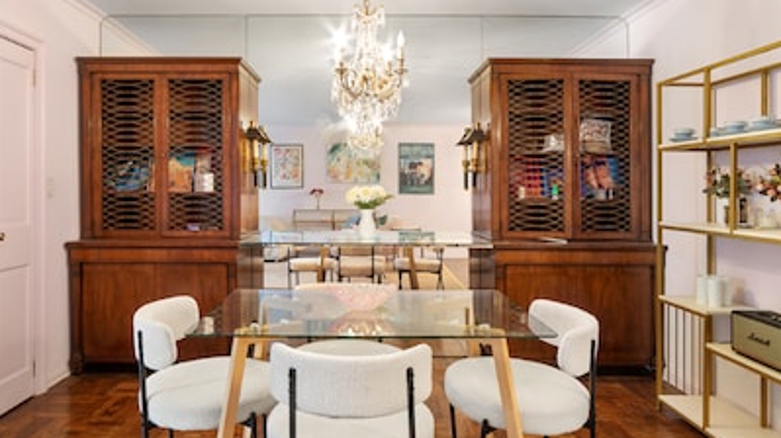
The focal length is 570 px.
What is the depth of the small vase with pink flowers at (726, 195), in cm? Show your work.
Edges: (726, 168), (726, 225)
True span ~ 29.3 cm
Span in pixels = 225 - 168 = 57 px
Distance = focal length * true span / span in pixels = 570 * 29.3 / 57 = 293.0 cm
